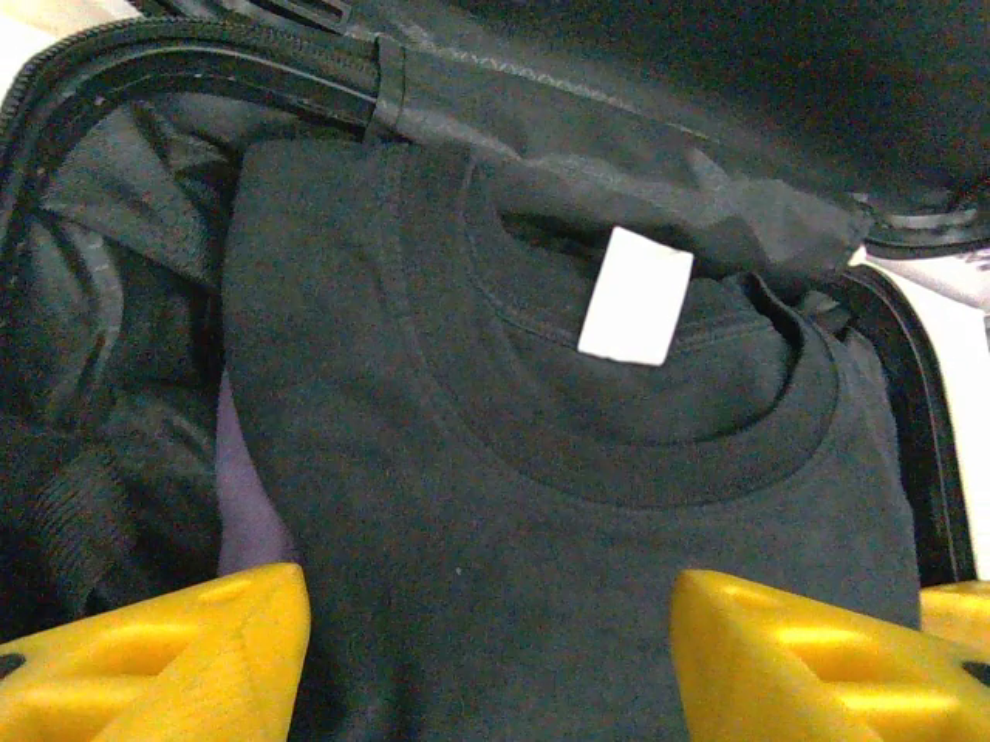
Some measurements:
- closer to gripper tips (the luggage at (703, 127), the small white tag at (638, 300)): the small white tag
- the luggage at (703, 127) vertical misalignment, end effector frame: 5.6 cm up
